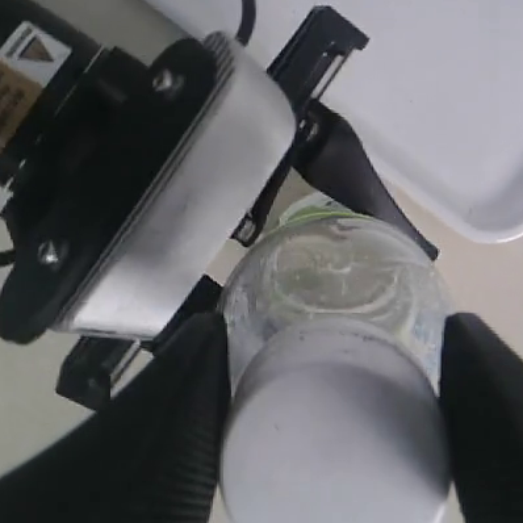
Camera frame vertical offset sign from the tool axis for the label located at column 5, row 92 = up
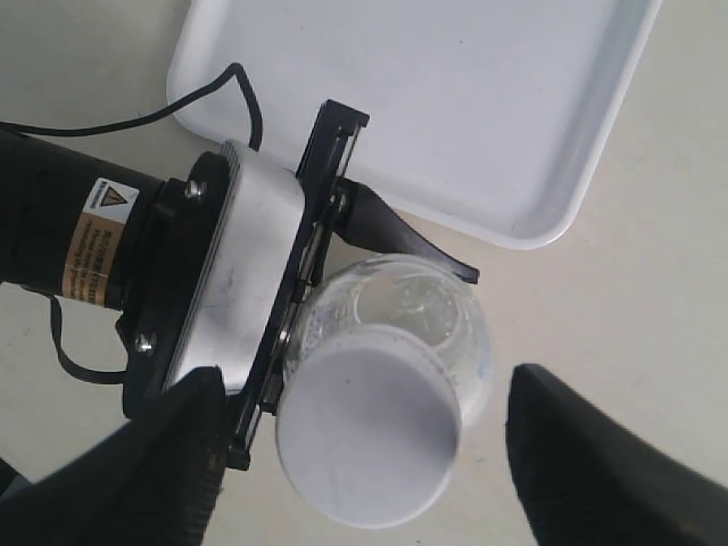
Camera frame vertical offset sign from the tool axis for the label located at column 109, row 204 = up
